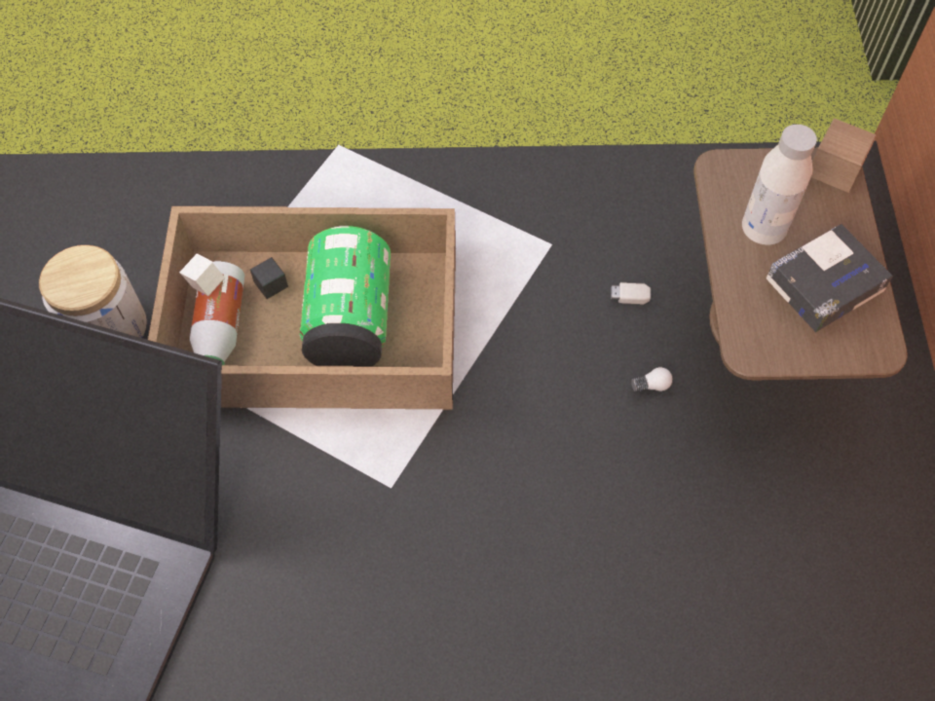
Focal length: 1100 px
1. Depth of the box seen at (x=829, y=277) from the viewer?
1020 mm.
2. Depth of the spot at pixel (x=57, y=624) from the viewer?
1011 mm.
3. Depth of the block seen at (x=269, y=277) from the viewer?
1175 mm.
